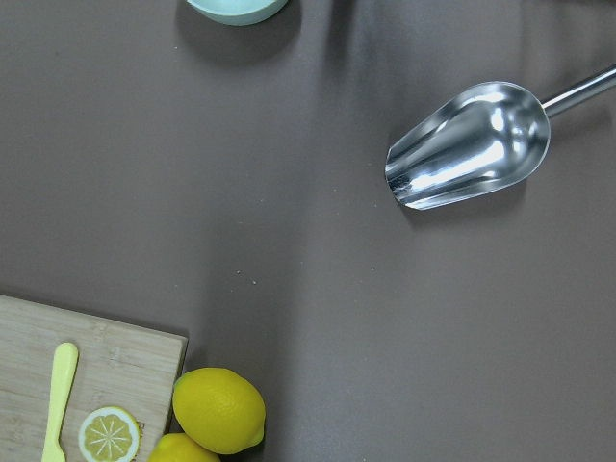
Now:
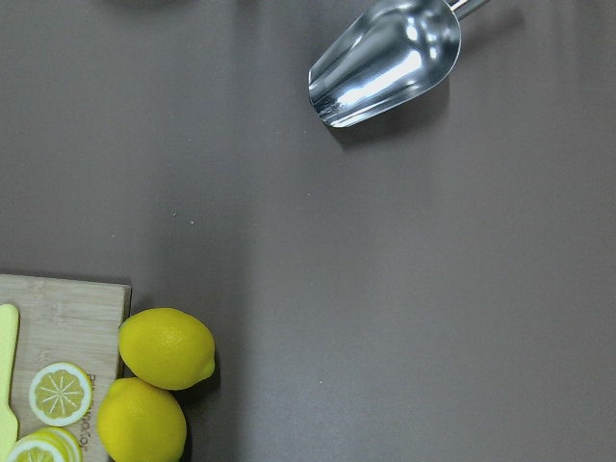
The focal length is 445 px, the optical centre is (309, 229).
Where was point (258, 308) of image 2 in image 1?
[309, 377]
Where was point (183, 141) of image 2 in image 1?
[254, 201]
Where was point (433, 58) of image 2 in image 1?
[516, 151]
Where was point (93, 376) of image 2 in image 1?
[143, 425]
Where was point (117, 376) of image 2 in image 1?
[166, 428]
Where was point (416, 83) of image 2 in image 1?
[494, 175]
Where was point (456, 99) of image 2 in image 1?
[533, 192]
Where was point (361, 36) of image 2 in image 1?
[446, 121]
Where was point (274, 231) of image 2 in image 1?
[334, 302]
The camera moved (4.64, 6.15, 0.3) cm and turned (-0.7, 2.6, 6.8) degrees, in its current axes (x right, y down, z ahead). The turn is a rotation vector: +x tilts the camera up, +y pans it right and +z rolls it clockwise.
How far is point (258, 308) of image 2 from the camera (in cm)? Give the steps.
In image 1: (309, 377)
Lens distortion: small
Without the rotation = (309, 377) rotated by (0.7, -2.6, -6.8) degrees = (306, 371)
Disparity in y = 371 - 308 = 63 px
Pixels from centre = 371 - 229 = 142 px
Depth = (focal length * move down - pixels from centre * move ahead) / disparity = (445 * 6.15 - 142 * 0.3) / 63 = (2736.75 - 42.6) / 63 = 2694.15 / 63 = 42.8 cm
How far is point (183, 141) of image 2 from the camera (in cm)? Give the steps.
In image 1: (254, 201)
Lens distortion: small
Without the rotation = (254, 201) rotated by (0.7, -2.6, -6.8) degrees = (230, 203)
Disparity in y = 203 - 141 = 62 px
Pixels from centre = 203 - 229 = -26 px
Depth = (focal length * move down - pixels from centre * move ahead) / disparity = (445 * 6.15 - (-26) * 0.3) / 62 = (2736.75 - (-7.8)) / 62 = 2744.55 / 62 = 44.3 cm
